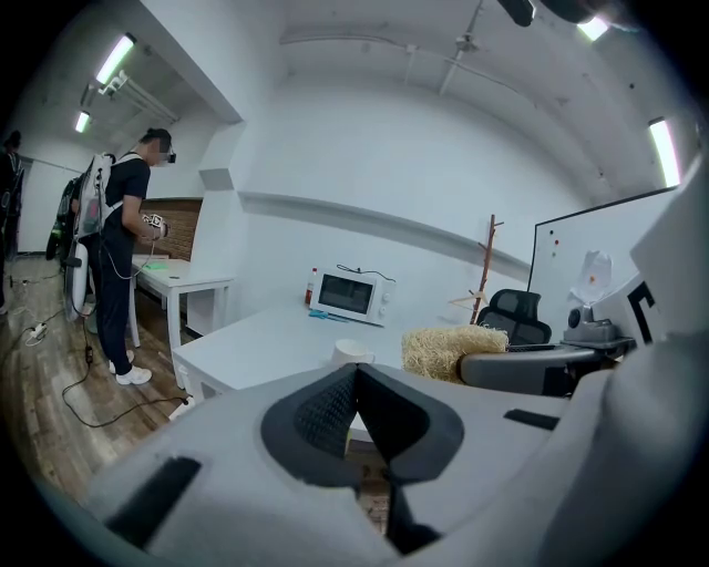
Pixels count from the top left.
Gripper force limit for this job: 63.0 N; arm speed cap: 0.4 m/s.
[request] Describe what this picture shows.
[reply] A wide-angle view past a dark gripper shows a white table with a microwave and a mug, a black office chair and a whiteboard to the right, and a person in dark clothes standing at another table on the left.
[request] Tell me the distance from the camera to the cup at (352, 353).
[reply] 0.37 metres
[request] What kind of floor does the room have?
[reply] wood-look plank flooring
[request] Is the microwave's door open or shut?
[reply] shut
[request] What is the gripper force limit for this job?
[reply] 63.0 N
[request] Depth estimate for the point at (316, 235), please.
[reply] 1.33 metres
